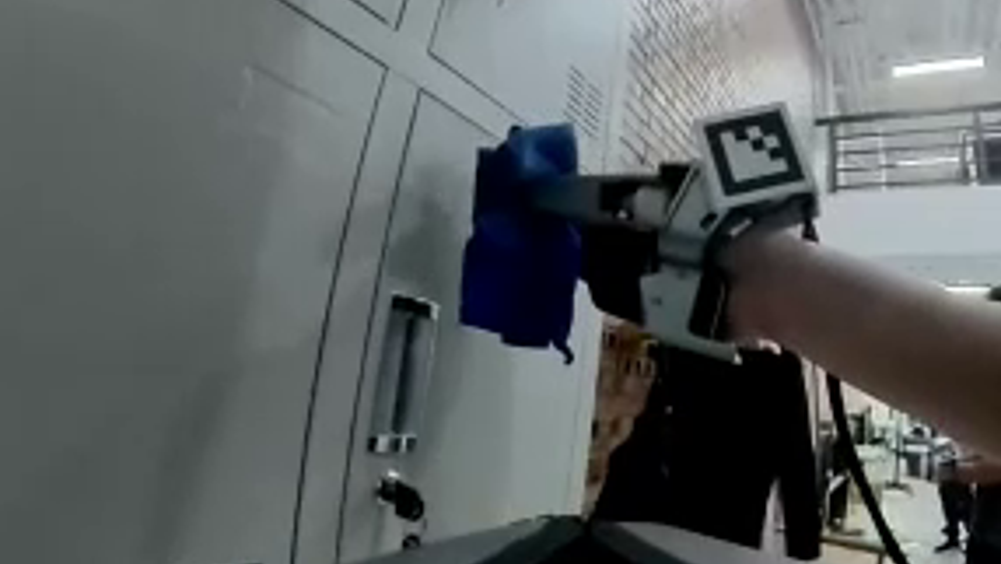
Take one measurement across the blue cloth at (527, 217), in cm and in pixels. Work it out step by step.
True span: about 15.2 cm
Edges: (511, 344), (539, 129)
Apparent span = sqrt((539 - 511)^2 + (344 - 129)^2) = 217 px
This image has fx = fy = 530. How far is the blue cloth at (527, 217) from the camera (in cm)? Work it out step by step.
Depth = focal length * true span / apparent span = 530 * 15.2 / 217 = 37.1 cm
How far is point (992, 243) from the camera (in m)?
4.31
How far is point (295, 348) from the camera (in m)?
0.27
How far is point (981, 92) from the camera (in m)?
4.93
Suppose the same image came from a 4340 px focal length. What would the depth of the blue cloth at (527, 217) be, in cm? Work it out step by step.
Depth = focal length * true span / apparent span = 4340 * 15.2 / 217 = 304.0 cm
